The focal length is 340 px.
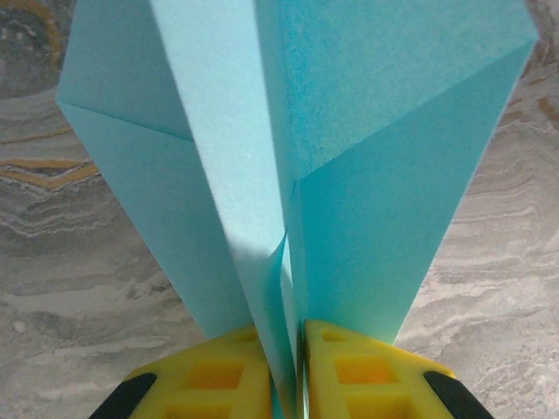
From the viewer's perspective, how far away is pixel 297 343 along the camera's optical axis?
3.02 inches

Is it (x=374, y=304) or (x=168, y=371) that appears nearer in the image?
(x=168, y=371)

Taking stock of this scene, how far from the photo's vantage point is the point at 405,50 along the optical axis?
62mm

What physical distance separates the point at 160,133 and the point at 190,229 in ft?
0.07

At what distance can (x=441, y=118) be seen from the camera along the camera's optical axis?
6.5cm

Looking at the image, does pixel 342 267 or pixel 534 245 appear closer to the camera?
pixel 342 267

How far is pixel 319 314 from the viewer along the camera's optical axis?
0.09 metres

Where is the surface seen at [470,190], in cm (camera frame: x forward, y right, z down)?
(10.0, 5.5, -0.6)

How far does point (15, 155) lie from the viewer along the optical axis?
7.9 cm

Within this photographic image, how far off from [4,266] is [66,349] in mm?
25

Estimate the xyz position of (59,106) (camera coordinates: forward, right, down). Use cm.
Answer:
(7.9, -5.2, -2.4)

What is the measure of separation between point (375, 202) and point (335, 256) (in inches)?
0.63

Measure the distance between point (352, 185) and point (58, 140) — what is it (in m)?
0.07

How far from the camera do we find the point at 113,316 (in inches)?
3.45

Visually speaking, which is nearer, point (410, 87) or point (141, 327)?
point (410, 87)

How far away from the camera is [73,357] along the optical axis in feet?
0.29

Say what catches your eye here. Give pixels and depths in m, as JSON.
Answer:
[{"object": "table", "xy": [79, 263], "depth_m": 0.084}]

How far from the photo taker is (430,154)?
68 mm
